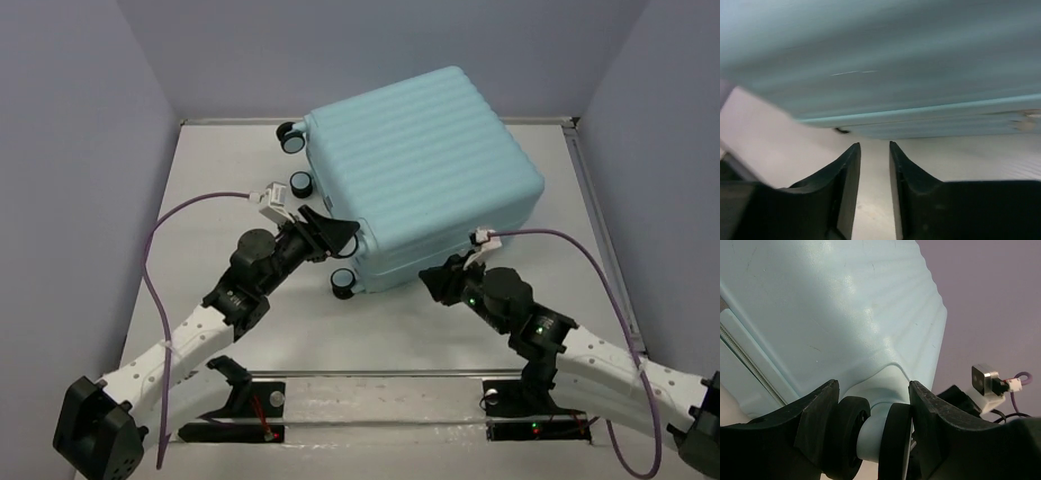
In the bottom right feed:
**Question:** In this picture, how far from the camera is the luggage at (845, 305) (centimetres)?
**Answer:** roughly 23 centimetres

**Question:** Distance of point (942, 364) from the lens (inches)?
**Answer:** roughly 31 inches

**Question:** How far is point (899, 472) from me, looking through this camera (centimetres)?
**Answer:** roughly 10 centimetres

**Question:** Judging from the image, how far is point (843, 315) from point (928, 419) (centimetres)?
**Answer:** roughly 18 centimetres

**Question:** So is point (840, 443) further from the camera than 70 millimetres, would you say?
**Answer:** yep

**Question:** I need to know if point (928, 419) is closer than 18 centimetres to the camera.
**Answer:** yep

